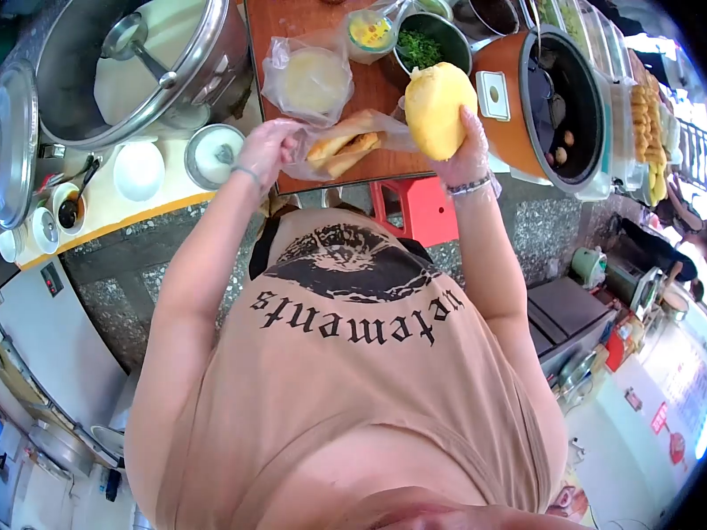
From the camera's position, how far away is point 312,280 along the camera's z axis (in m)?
0.248

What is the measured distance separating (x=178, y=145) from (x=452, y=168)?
69.2 cm

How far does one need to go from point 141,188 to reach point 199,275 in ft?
1.671

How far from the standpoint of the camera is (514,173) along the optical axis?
0.586 metres

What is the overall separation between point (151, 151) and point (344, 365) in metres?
0.685

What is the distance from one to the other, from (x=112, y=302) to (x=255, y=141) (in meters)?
1.810

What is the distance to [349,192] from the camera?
1427 mm

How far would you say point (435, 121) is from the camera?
0.247m

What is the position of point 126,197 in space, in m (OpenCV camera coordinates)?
(-0.622, -0.195, 0.542)

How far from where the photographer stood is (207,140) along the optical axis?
1.780 ft

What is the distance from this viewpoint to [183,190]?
66.9 centimetres

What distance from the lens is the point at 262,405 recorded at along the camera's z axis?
0.160 meters

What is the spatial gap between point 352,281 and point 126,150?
2.272 ft

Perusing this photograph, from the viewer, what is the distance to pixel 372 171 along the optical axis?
594 mm

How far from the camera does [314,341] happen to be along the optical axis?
206mm

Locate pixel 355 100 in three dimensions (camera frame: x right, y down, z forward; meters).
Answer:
(0.013, -0.355, 0.512)

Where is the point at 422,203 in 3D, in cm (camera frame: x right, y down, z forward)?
(25.5, -22.6, 96.3)

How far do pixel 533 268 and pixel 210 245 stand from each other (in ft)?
7.852
